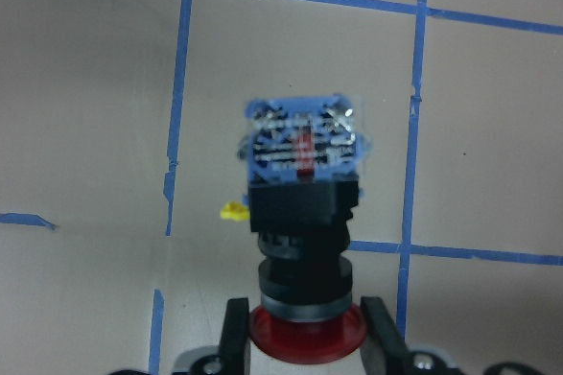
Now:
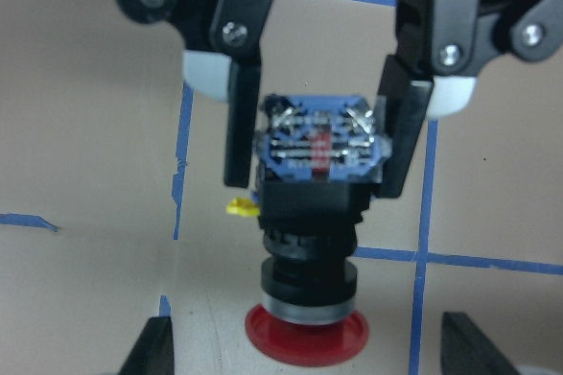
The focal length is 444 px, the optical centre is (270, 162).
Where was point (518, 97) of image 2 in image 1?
[495, 94]
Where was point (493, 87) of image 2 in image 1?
[471, 85]
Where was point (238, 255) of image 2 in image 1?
[228, 250]
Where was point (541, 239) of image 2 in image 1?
[521, 230]
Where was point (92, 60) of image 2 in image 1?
[86, 66]
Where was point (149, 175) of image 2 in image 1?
[141, 174]
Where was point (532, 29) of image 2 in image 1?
moved
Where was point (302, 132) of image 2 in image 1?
moved
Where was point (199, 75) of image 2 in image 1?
moved
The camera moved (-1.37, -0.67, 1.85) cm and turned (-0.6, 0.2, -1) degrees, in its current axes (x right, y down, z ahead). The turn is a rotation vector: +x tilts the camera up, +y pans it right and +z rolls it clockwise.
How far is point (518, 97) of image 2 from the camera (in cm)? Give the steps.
In image 1: (495, 94)
Lens distortion: small
Without the rotation = (495, 94) rotated by (0.6, -0.2, 1) degrees = (495, 93)
Parallax in x = 495 - 518 = -23 px
Pixels from centre = 495 - 270 = 225 px
Depth = (focal length × move right - pixels from centre × move ahead) / parallax = (444 × (-1.37) - 225 × 1.85) / (-23) = (-608.28 - 416.25) / (-23) = -1024.53 / (-23) = 44.5 cm
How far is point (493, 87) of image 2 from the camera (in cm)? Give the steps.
In image 1: (471, 85)
Lens distortion: small
Without the rotation = (471, 85) rotated by (0.6, -0.2, 1) degrees = (471, 84)
Parallax in x = 471 - 493 = -22 px
Pixels from centre = 471 - 270 = 201 px
Depth = (focal length × move right - pixels from centre × move ahead) / parallax = (444 × (-1.37) - 201 × 1.85) / (-22) = (-608.28 - 371.85) / (-22) = -980.13 / (-22) = 44.6 cm
